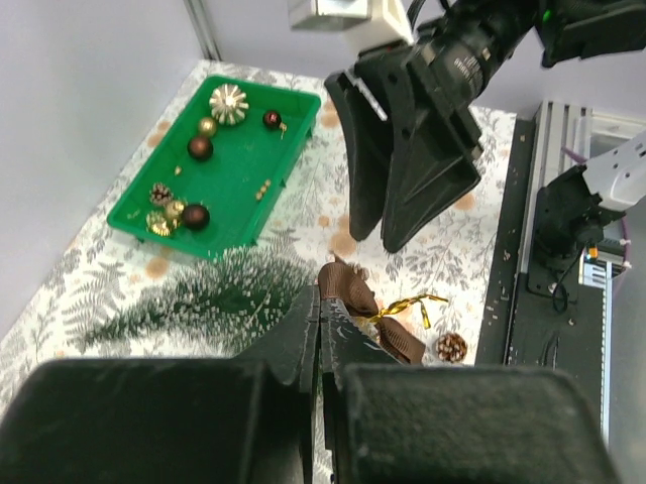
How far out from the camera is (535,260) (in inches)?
23.82

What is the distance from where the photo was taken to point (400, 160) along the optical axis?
9.84 inches

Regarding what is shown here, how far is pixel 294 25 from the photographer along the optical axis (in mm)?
244

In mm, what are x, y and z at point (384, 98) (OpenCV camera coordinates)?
(42, -103, 274)

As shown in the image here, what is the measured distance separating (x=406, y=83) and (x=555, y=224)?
0.44 m

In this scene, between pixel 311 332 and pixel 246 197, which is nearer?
pixel 311 332

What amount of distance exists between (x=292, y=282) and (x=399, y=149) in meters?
0.12

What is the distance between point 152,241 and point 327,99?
0.45 m

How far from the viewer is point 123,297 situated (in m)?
0.64

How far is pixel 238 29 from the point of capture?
859 millimetres

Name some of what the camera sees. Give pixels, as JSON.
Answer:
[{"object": "brown bow", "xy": [354, 292]}]

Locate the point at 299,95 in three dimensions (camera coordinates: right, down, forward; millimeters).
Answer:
(-48, -285, 744)

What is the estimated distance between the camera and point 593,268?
0.60m

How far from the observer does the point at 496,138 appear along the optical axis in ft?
2.42

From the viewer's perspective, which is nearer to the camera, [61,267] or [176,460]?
[176,460]

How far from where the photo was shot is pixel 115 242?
692 millimetres

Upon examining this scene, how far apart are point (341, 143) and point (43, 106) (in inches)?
19.23

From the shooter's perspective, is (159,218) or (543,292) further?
(159,218)
